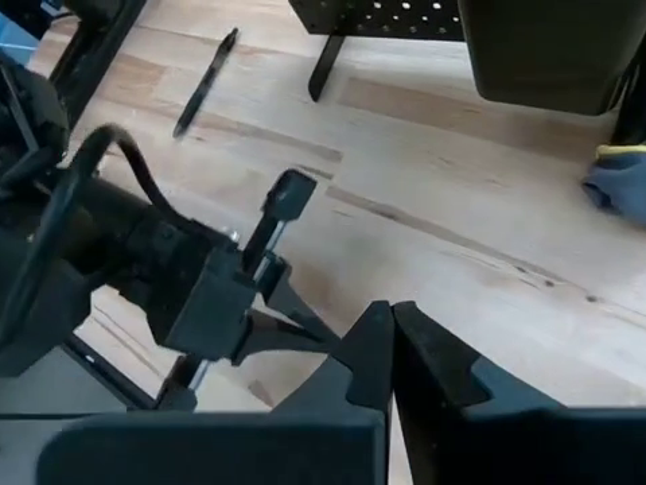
Query: The surface at x=67, y=73 closer than the surface at x=557, y=259? Return a boolean.
Result: false
Query: What is the depth value of the surface at x=573, y=78 in m?
Result: 0.25 m.
Query: How much farther off is the surface at x=494, y=72 than the surface at x=43, y=132 in m?
Result: Just about 0.04 m.
